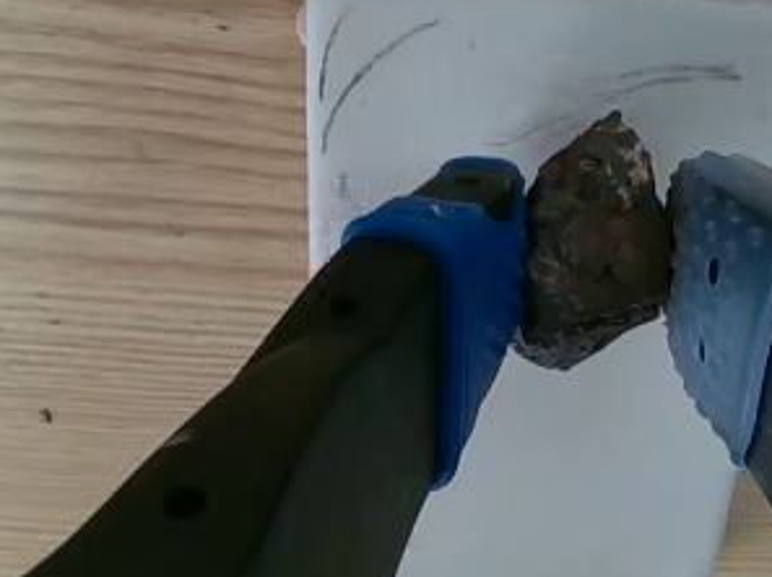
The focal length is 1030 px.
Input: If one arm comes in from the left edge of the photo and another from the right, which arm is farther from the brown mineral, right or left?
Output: left
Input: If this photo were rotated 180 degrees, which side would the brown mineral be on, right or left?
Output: left
